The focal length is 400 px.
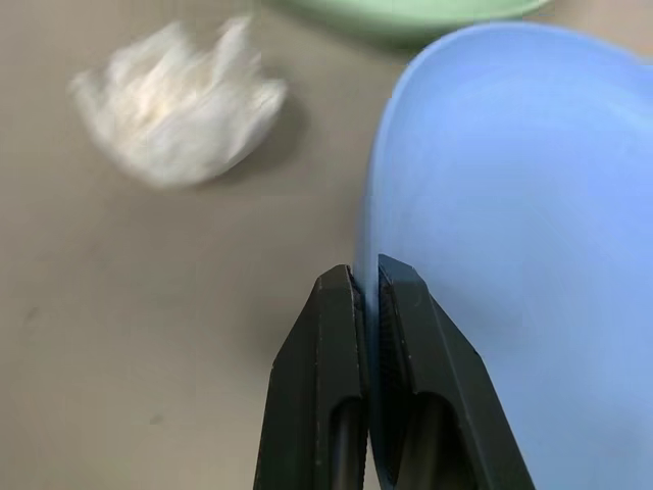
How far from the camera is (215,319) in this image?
0.394 feet

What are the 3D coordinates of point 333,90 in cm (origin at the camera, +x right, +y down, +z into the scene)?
(0.4, -5.7, 14.9)

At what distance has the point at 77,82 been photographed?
0.132 meters

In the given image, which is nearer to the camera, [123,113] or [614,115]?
[123,113]

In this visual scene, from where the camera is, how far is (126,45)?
13.8 cm

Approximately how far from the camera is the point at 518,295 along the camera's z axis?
120mm

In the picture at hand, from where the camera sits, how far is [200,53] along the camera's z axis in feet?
0.465

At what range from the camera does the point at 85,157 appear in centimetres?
12.8

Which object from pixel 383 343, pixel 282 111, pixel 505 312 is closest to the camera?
pixel 383 343

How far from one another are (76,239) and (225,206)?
0.153ft

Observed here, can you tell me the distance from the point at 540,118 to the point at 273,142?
97 millimetres

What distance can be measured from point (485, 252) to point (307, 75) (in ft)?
0.293

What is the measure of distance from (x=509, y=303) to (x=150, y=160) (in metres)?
0.120

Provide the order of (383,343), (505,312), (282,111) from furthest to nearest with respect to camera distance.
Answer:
(282,111)
(505,312)
(383,343)

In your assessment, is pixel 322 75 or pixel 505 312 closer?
pixel 505 312

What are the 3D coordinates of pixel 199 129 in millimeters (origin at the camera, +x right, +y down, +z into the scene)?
(-41, -38, 133)

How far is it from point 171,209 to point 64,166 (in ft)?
0.120

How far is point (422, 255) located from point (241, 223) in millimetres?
58

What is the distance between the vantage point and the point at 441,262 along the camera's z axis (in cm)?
11.5

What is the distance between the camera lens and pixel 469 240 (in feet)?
0.398

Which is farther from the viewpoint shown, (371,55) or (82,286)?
(371,55)

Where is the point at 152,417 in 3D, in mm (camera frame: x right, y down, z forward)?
(-47, 48, 111)

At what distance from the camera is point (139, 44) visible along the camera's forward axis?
5.43 inches
